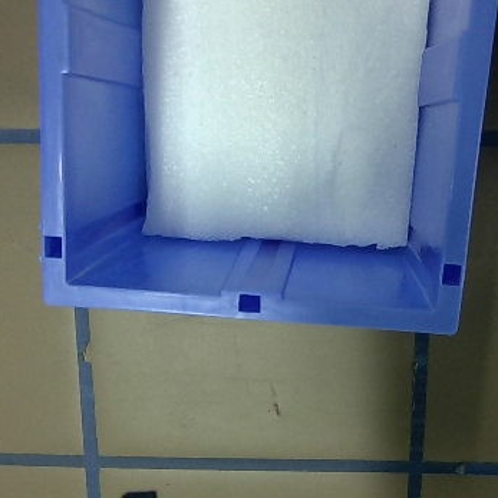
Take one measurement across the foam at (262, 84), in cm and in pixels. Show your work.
True size: about 15.9 cm
Edges: (145, 84), (416, 84)
Size in pixels = 416 - 145 = 271 px
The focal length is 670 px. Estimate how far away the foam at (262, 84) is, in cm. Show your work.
Depth = focal length * true size / size in pixels = 670 * 15.9 / 271 = 39.3 cm
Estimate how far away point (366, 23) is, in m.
0.38
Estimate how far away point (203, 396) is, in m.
0.48
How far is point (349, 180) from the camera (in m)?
0.40
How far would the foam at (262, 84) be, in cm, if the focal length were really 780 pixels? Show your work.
Depth = focal length * true size / size in pixels = 780 * 15.9 / 271 = 45.8 cm
